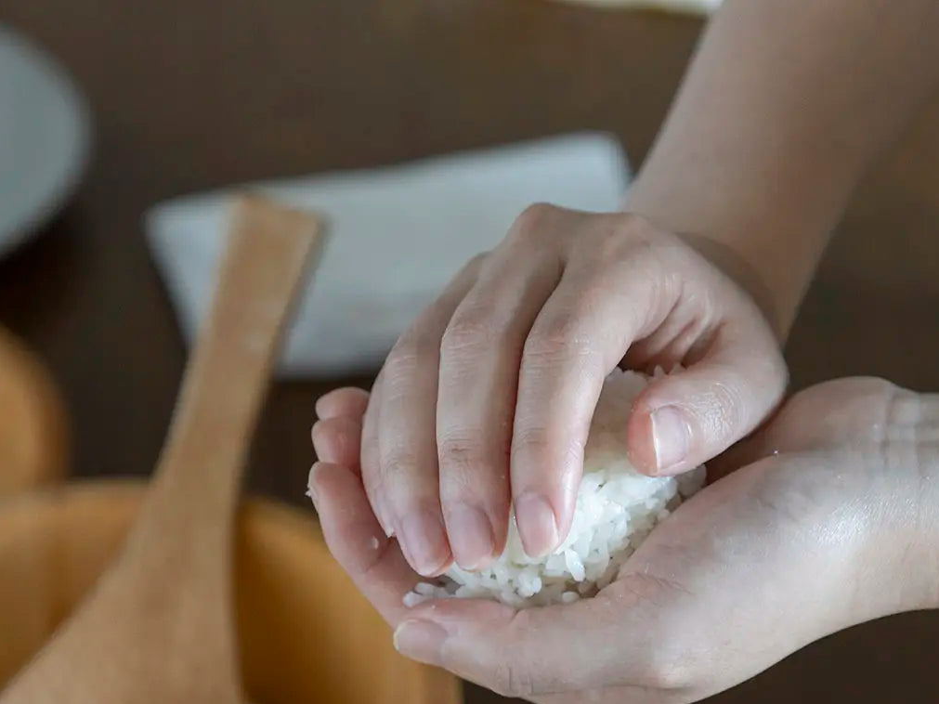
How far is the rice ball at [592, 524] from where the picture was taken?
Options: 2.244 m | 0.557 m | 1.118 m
0.557 m
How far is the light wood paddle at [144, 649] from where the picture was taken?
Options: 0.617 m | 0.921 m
0.617 m
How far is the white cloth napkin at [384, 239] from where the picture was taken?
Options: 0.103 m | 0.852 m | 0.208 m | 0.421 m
0.852 m
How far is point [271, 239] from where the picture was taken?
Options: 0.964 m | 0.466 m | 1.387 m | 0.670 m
0.670 m
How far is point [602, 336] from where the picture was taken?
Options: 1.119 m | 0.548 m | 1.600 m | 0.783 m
0.548 m
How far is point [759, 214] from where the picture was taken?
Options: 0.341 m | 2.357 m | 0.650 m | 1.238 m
0.650 m
